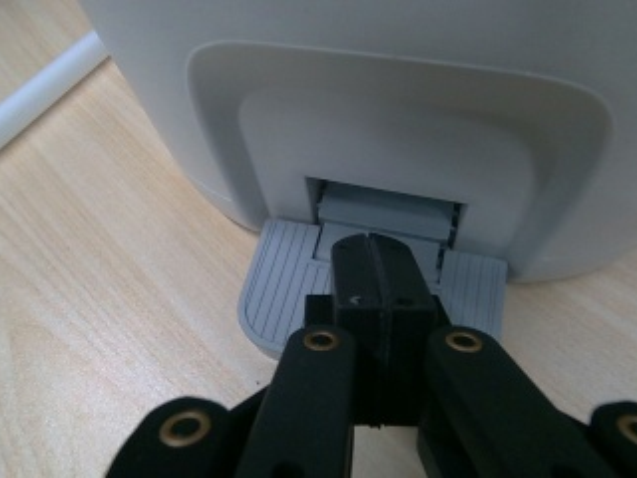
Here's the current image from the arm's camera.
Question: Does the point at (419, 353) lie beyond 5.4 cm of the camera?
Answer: Yes

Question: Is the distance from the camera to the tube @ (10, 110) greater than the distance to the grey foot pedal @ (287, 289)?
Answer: Yes

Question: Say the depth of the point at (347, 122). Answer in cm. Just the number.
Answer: 8.3

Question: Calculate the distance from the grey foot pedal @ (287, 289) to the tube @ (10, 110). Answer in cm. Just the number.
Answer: 15.0

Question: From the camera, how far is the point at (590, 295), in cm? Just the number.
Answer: 12.0

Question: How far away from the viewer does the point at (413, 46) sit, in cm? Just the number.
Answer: 6.1

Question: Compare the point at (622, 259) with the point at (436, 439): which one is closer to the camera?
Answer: point at (436, 439)

